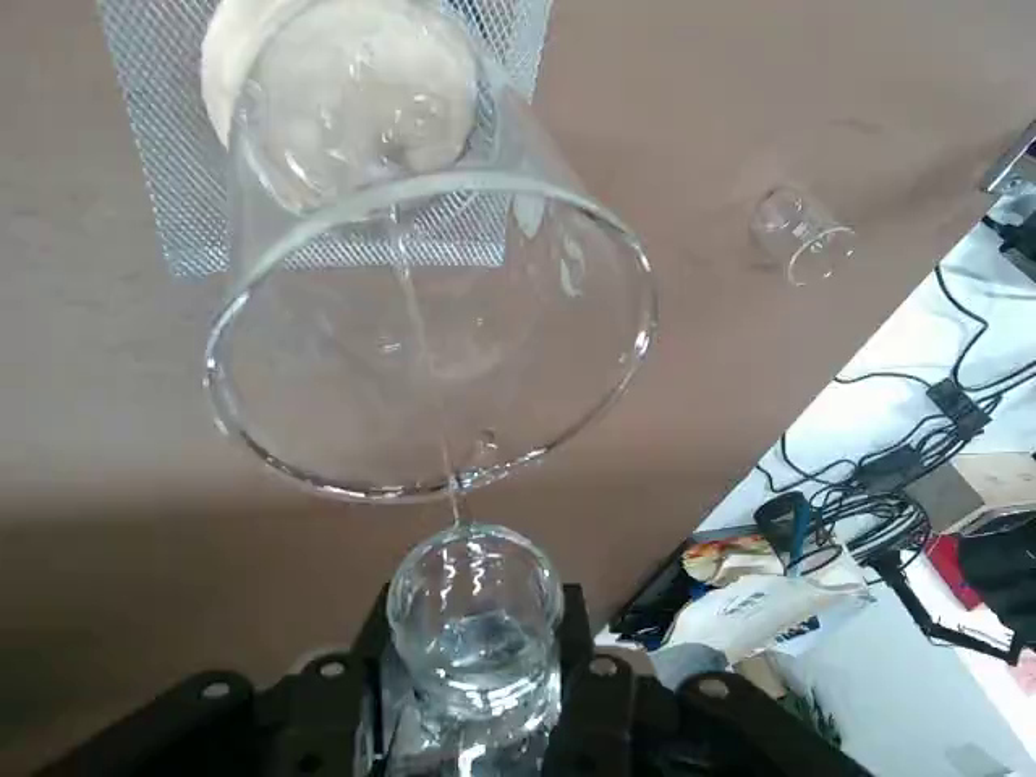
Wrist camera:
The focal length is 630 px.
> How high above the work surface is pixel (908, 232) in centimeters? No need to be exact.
0 centimetres
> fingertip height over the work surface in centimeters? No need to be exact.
28 centimetres
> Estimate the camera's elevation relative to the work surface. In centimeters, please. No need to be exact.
33 centimetres
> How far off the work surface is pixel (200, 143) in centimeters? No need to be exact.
13 centimetres
